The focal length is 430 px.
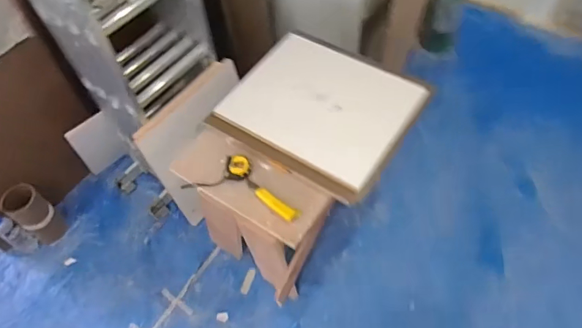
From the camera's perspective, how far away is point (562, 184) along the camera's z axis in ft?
5.50

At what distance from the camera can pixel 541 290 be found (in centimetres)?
152.9

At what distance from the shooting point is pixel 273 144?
4.033 feet

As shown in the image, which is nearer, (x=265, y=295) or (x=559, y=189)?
(x=265, y=295)

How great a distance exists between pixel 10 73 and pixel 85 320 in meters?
0.87

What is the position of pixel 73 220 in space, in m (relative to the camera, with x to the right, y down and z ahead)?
(-0.879, 0.229, 1.741)

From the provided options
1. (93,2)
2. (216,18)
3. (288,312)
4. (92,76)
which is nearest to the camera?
(93,2)

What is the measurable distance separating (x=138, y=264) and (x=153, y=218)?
0.586 feet

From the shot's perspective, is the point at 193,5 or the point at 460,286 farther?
the point at 460,286

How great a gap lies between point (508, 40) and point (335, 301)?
4.993 feet

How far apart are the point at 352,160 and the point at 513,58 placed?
54.08 inches

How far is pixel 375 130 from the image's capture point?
117.5 cm

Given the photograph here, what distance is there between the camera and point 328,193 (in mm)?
1123

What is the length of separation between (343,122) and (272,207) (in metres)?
0.33

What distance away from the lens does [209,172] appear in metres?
1.16

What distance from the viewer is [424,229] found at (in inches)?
63.43

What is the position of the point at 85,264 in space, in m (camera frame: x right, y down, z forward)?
(-0.772, 0.378, 1.616)

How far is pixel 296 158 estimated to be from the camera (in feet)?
3.92

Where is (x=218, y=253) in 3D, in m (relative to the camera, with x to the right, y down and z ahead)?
(-0.272, 0.335, 1.620)

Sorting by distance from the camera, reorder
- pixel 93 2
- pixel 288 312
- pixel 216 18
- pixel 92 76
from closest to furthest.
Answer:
pixel 93 2, pixel 92 76, pixel 288 312, pixel 216 18

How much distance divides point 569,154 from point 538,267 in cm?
50.9

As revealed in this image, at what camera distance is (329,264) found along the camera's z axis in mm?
1538

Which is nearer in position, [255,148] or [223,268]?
[255,148]
